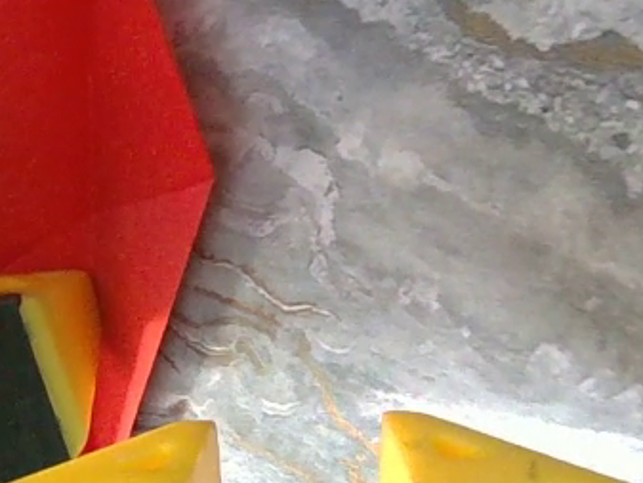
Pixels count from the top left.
How far does the spot at (529, 212) lie from the point of view of this shot, in inches? About 4.3 inches
what's the real distance the spot at (472, 270) to the spot at (266, 251)
(in inches) About 1.6 inches
Depth estimate for the spot at (472, 270), please. (in inches) About 4.6 inches
I'm trying to figure out if the spot at (266, 251) or the spot at (571, 63) is closer to the camera. Which? The spot at (571, 63)
Can you tell how far the spot at (273, 104) is from the camera, in inches? About 5.2 inches
How far is the spot at (81, 88) from where the picture was taken, in inches? About 6.2 inches
Would you say the spot at (102, 405) sits under 9 inches away from the camera? Reply YES or NO. YES
distance the spot at (571, 63) and the spot at (102, 405)
(in inches) About 5.1 inches
